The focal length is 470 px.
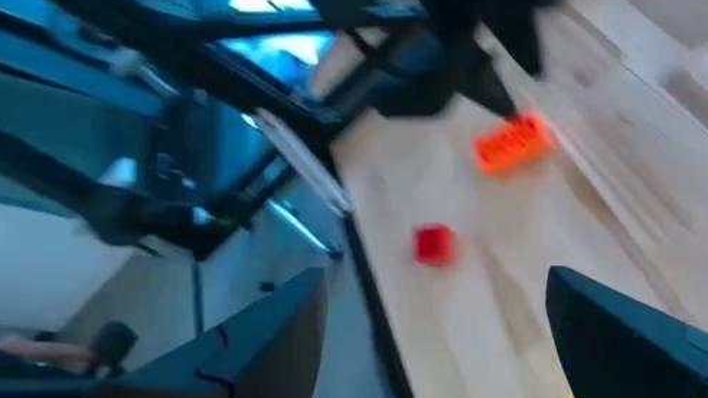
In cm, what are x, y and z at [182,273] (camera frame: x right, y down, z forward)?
(-89.4, 39.2, 255.2)

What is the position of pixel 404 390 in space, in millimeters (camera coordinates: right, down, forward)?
(47, 173, 419)

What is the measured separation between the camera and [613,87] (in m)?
0.383

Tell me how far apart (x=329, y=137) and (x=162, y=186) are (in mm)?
1082

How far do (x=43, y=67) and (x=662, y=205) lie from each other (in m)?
2.679

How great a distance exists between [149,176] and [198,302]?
3.131 feet

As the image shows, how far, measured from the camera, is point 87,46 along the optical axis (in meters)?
1.747

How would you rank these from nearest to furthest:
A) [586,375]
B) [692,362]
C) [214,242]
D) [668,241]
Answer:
[692,362], [586,375], [668,241], [214,242]

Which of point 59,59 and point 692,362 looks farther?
point 59,59

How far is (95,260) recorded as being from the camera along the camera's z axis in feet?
10.045

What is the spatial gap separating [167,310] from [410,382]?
2366 mm

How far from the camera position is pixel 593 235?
352 mm

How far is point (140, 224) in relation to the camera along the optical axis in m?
0.655

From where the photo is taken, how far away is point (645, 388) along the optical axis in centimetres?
6.6

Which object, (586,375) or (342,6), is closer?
(586,375)

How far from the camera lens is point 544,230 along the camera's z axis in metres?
0.381

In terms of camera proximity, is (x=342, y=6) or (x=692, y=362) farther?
(x=342, y=6)

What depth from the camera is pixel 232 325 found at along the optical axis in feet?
0.251

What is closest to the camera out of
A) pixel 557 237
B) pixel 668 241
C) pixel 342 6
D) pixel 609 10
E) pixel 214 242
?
pixel 342 6

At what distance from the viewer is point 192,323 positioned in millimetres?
2312

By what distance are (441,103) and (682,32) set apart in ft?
0.799

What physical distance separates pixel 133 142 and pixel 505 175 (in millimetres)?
1573

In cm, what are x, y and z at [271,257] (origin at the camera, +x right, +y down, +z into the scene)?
(-34.5, 25.1, 205.0)
